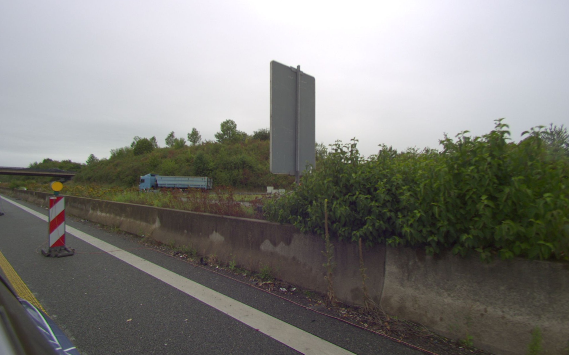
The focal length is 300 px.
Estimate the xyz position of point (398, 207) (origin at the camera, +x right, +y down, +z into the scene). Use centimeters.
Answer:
(129, 33, 321)

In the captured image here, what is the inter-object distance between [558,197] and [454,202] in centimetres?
68

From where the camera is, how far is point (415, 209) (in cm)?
309

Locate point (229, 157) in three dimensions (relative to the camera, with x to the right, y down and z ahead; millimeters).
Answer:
(-12680, -4665, 74202)

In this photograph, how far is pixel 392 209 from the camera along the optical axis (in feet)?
10.4

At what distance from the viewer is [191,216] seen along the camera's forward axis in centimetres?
618

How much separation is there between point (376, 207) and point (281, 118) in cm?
267

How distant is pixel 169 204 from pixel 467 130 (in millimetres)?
6998

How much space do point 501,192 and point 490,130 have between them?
2.00 feet

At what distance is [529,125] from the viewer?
2647 millimetres

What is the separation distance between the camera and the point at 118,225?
8.83m

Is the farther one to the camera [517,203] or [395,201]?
[395,201]

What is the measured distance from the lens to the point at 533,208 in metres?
2.37

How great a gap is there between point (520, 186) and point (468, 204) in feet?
1.37

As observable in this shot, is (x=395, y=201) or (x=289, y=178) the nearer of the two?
(x=395, y=201)

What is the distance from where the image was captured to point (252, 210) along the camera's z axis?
6018mm

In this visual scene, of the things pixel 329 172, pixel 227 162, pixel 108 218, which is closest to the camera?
pixel 329 172

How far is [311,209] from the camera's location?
3.95 m

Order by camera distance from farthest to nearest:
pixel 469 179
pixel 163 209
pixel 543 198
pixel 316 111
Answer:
pixel 163 209, pixel 316 111, pixel 469 179, pixel 543 198

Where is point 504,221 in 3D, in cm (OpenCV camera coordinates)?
(183, 36, 241)

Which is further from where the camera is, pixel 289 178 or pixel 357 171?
pixel 289 178

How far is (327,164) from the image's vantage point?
4.12 meters

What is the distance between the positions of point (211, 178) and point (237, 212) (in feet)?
166
